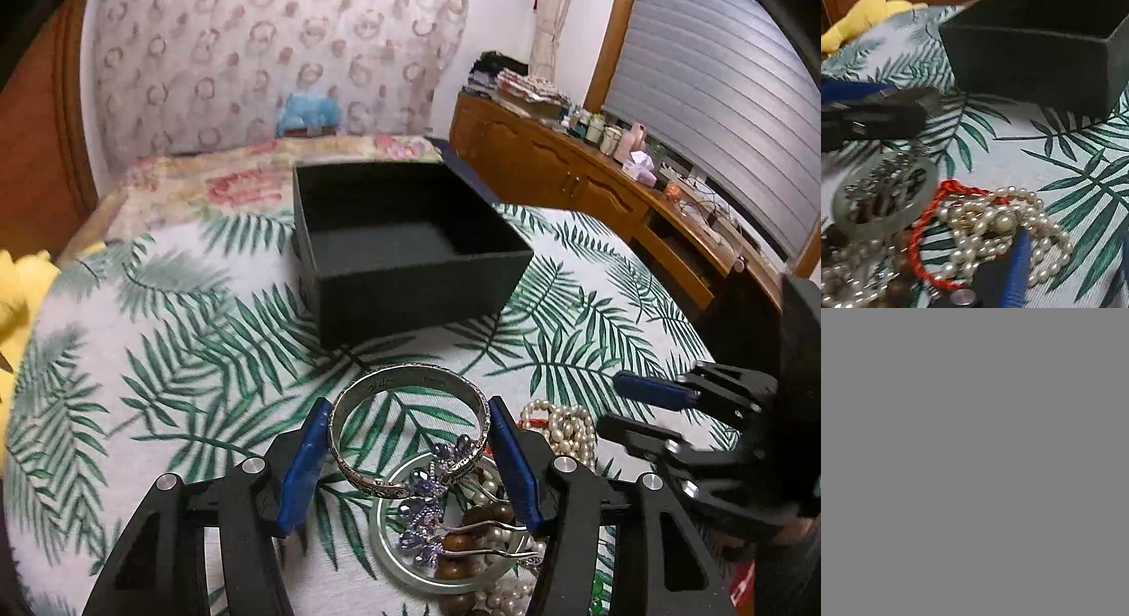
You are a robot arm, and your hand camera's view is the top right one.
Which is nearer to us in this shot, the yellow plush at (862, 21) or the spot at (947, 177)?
The spot at (947, 177).
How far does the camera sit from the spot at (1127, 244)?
0.104 m.
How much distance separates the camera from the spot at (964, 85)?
0.252 m.
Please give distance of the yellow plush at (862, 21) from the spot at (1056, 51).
0.663 m.
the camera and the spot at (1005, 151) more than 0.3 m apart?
No.
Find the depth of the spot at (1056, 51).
0.174 m.
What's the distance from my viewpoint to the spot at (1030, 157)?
0.186 m.
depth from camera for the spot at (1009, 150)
0.195 m.
